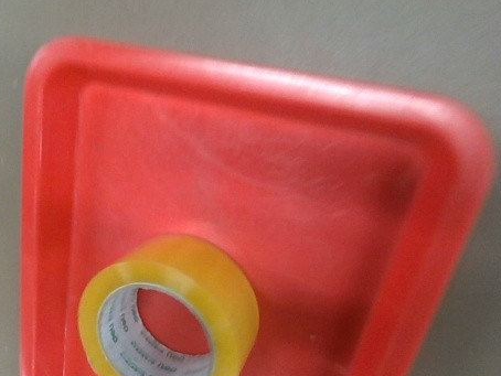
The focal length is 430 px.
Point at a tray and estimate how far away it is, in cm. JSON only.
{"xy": [329, 199], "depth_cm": 25.3}
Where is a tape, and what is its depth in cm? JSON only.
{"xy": [222, 290], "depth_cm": 25.1}
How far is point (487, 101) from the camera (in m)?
0.212
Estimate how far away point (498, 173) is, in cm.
21.9
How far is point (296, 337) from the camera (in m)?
0.289
